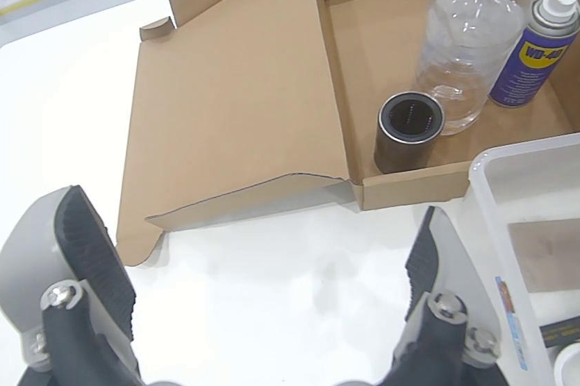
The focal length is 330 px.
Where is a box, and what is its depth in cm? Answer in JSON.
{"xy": [272, 73], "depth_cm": 34.7}
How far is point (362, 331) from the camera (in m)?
0.285
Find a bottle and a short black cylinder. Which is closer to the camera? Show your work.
Bottle: pixel (478, 12), depth ≈ 20.5 cm
Short black cylinder: pixel (411, 119), depth ≈ 28.4 cm
Comparison: 20.5 < 28.4
Closer to the camera: bottle
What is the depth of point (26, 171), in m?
0.471
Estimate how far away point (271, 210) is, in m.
0.347
